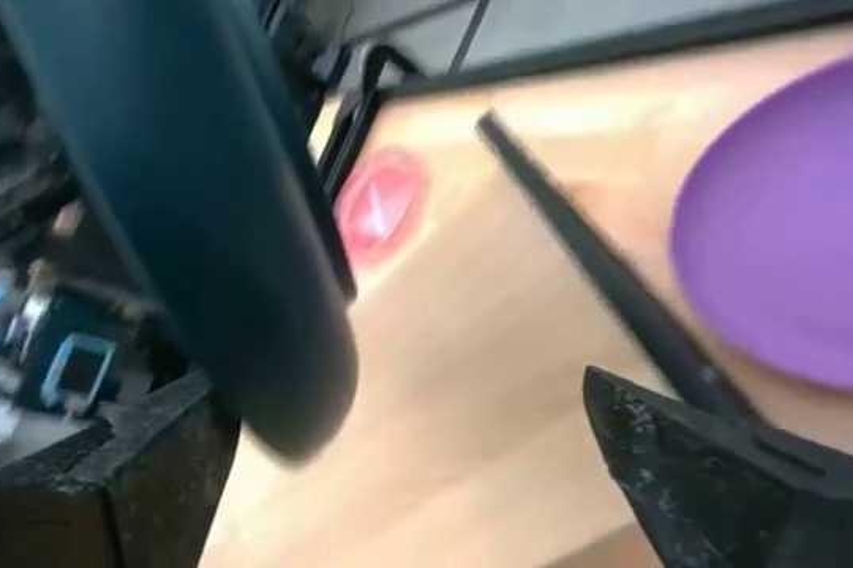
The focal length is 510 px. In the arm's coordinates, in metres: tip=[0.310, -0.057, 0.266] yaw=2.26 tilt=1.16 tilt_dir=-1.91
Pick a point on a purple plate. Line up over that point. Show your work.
Purple plate: at (768, 205)
Going straight down, the gripper lands at: (406, 373)
Error right in the picture ≈ 0.050 m
Error up in the picture ≈ 0.160 m
Picture right, in the arm's axes = (cos(yaw), sin(yaw)) = (cos(2.26), sin(2.26)) = (-0.636, 0.772)
Picture up, in the arm's axes = (-sin(yaw), cos(yaw)) = (-0.772, -0.636)
Move = error right × picture right + error up × picture up = 0.050 × (-0.636, 0.772) + 0.160 × (-0.772, -0.636) = (-0.155, -0.063) m
Target = tip + move = (0.310, -0.057) + (-0.155, -0.063) = (0.155, -0.120) m
Length of the move = √((-0.155)² + (-0.063)²) = 0.167 m
Lined up before the move (within 0.02 m)? 0.167 ≥ 0.02, so no
